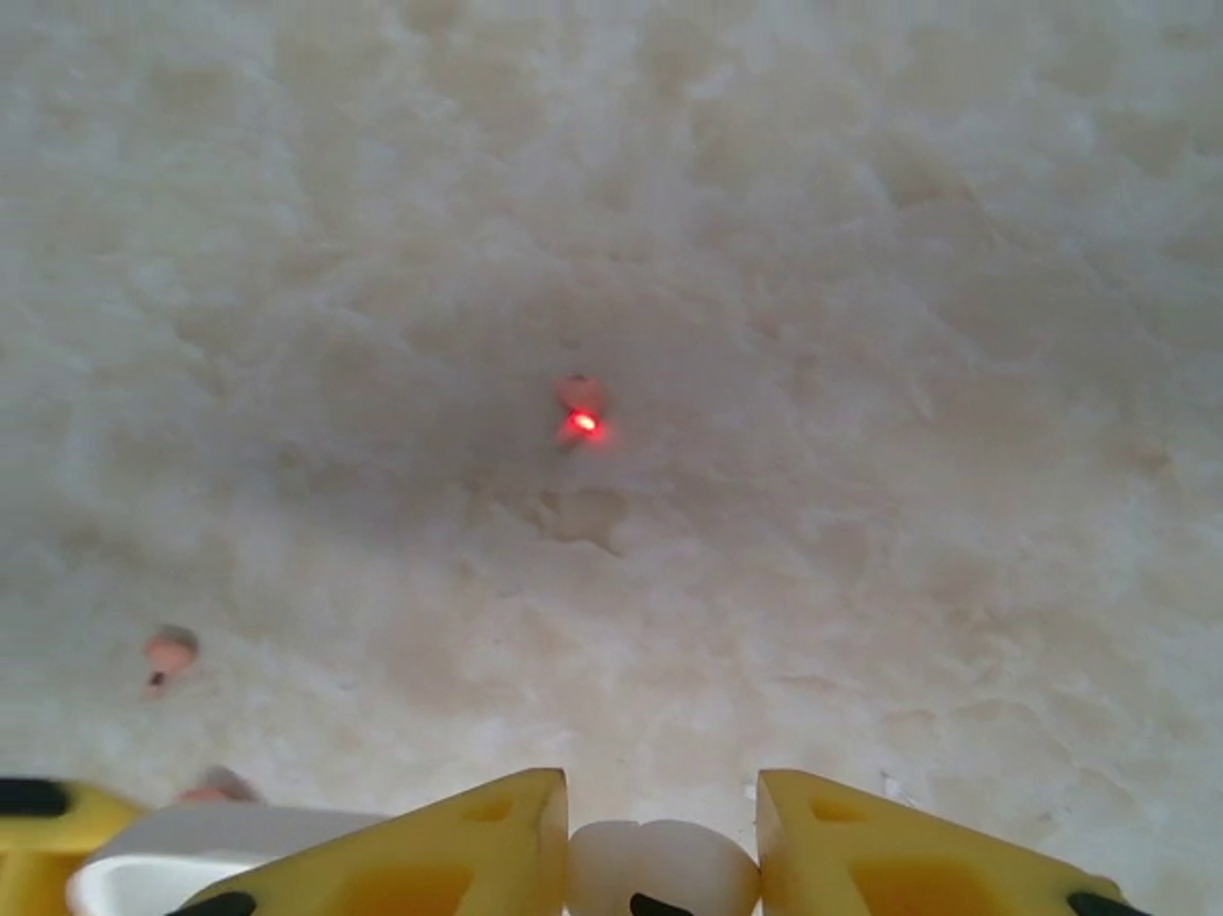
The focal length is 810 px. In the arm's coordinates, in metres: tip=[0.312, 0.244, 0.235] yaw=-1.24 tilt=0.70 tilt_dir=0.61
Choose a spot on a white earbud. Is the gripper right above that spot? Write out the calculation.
White earbud: pixel (666, 886)
Spot straight below the gripper: (664, 808)
Error right in the picture ~ 0.001 m
Error up in the picture ~ -0.008 m
Picture right, in the arm's axes = (cos(yaw), sin(yaw)) = (cos(-1.24), sin(-1.24)) = (0.325, -0.946)
Picture up, in the arm's axes = (-sin(yaw), cos(yaw)) = (0.946, 0.325)
Move = error right * picture right + error up * picture up = 0.001 * (0.325, -0.946) + (-0.008) * (0.946, 0.325) = (-0.007, -0.004) m
New position = tip + move = (0.312, 0.244) + (-0.007, -0.004) = (0.305, 0.240) m
Length of the move = sqrt((-0.007)**2 + (-0.004)**2) = 0.008 m
Lined up (within 0.02 m)? 0.008 < 0.02, so yes
